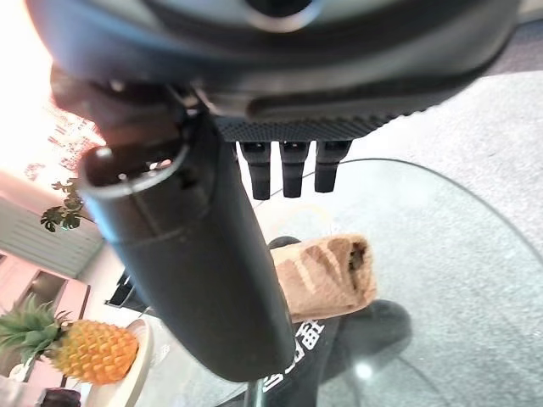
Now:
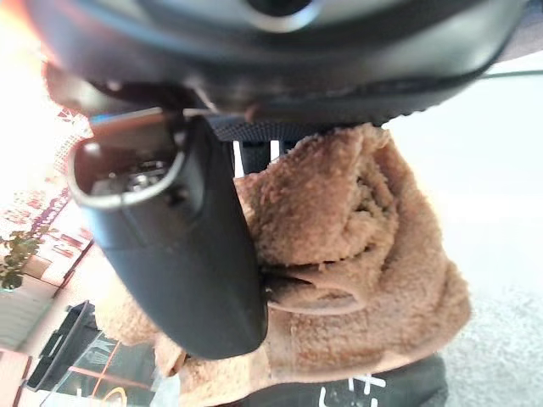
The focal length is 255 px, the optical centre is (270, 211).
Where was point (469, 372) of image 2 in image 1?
[429, 328]
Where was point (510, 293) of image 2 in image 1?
[472, 280]
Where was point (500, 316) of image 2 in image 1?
[460, 295]
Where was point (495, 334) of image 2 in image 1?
[454, 306]
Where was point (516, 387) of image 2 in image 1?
[457, 342]
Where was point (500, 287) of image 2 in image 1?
[467, 275]
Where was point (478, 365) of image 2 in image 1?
[436, 325]
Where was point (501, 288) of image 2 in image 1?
[467, 276]
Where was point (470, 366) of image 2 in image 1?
[431, 325]
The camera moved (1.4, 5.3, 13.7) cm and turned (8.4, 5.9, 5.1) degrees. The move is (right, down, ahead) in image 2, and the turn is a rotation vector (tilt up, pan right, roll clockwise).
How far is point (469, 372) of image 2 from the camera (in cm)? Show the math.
In image 1: (429, 328)
Lens distortion: small
With the camera's turn undone = (429, 328) rotated by (-8.4, -5.9, -5.1) degrees = (416, 354)
Disparity in x = 416 - 469 = -53 px
Pixels from centre = 416 - 270 = 146 px
Depth = (focal length * move right - pixels from centre * move ahead) / disparity = (255 * 1.4 - 146 * 13.7) / (-53) = (357 - 2000.2) / (-53) = -1643.2 / (-53) = 31.0 cm
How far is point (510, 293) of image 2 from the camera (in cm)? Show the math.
In image 1: (472, 280)
Lens distortion: small
With the camera's turn undone = (472, 280) rotated by (-8.4, -5.9, -5.1) degrees = (447, 298)
Disparity in x = 447 - 510 = -63 px
Pixels from centre = 447 - 270 = 177 px
Depth = (focal length * move right - pixels from centre * move ahead) / disparity = (255 * 1.4 - 177 * 13.7) / (-63) = (357 - 2424.9) / (-63) = -2067.9 / (-63) = 32.8 cm
